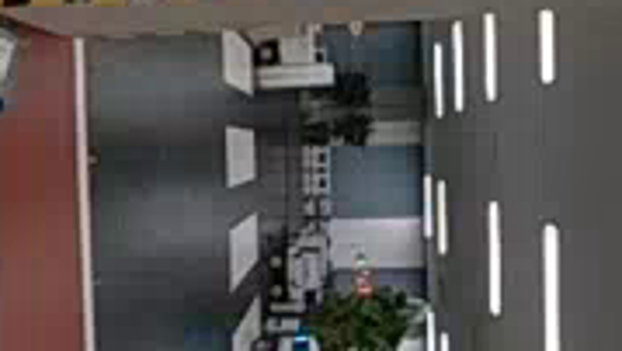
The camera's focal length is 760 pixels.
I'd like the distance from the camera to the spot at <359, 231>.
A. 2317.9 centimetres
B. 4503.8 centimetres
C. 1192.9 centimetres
C
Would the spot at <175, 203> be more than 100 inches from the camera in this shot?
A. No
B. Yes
B
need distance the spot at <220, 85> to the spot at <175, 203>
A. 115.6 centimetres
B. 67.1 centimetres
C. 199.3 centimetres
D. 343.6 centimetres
C
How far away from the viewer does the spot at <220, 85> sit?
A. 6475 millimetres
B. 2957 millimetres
A
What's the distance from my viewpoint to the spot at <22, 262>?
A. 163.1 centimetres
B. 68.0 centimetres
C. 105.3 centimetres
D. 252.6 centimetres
D
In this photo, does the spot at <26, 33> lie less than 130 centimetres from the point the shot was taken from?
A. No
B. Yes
A
